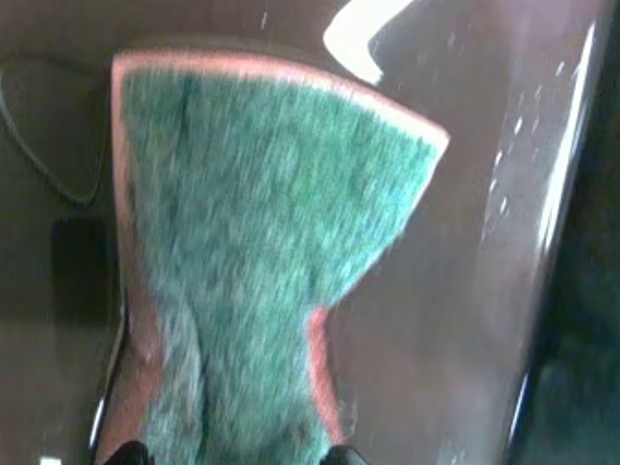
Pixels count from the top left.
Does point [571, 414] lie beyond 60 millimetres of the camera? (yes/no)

yes

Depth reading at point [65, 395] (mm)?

116

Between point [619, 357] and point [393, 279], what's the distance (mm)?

42

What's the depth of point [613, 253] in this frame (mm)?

118

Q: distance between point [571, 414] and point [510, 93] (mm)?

64

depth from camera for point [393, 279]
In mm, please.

124

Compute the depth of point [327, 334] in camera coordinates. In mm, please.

124

